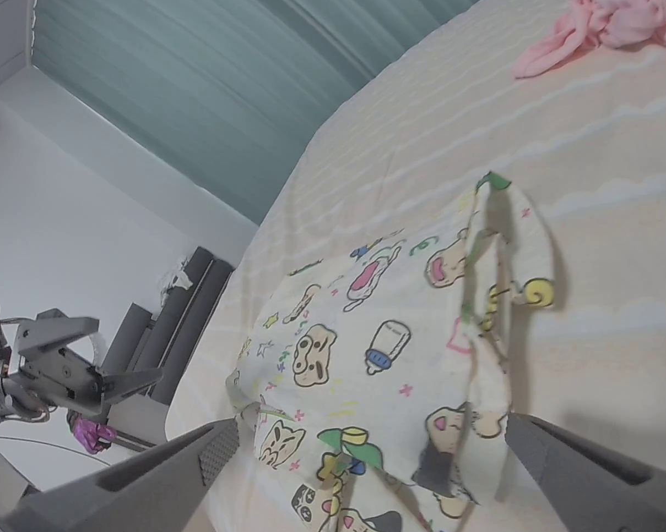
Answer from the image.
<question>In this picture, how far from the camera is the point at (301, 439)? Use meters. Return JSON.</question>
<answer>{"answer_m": 0.166}</answer>
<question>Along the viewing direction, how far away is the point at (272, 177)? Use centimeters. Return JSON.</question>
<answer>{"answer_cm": 202.4}</answer>
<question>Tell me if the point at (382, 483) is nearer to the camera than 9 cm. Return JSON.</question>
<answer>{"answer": false}</answer>
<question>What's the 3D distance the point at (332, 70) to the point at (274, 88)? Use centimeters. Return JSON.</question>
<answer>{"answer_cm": 35.6}</answer>
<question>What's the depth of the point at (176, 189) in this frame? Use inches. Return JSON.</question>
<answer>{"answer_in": 84.6}</answer>
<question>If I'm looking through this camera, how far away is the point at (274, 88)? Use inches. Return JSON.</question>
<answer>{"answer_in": 57.5}</answer>
